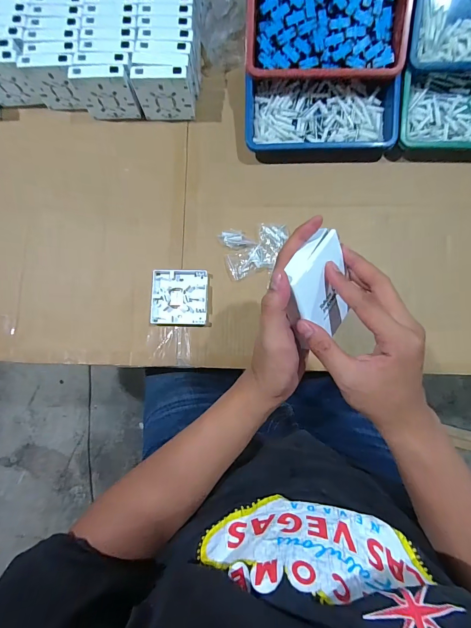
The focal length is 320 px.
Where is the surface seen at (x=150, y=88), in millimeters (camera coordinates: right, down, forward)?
(-133, -351, 497)

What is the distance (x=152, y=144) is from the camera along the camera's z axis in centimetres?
56.7

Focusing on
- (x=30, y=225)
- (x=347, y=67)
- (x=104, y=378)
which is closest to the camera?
(x=347, y=67)

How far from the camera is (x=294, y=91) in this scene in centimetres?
52.1

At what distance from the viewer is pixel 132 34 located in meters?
0.483

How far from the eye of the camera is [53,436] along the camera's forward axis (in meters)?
1.218

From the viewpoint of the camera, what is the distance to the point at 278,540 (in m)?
0.259

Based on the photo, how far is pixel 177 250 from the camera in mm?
528

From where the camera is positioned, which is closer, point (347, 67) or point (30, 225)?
point (347, 67)

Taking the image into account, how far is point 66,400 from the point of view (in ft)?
4.007

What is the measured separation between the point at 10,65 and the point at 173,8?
0.883 feet

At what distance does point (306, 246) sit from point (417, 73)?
432 mm

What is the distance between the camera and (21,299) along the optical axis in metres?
0.534

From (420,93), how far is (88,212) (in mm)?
580

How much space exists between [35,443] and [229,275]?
117.1 centimetres

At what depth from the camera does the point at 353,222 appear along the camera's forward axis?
0.553 metres

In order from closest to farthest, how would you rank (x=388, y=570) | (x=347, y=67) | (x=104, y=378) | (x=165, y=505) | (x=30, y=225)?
(x=388, y=570), (x=165, y=505), (x=347, y=67), (x=30, y=225), (x=104, y=378)

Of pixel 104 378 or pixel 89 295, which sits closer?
pixel 89 295

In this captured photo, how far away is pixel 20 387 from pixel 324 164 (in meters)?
1.316

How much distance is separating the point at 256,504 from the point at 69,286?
1.477ft

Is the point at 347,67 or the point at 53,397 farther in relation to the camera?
the point at 53,397

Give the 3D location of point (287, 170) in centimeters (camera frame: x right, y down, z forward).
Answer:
(8.8, -24.4, 54.1)

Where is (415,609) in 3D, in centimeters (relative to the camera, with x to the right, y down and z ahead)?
(11.4, 18.8, 20.3)
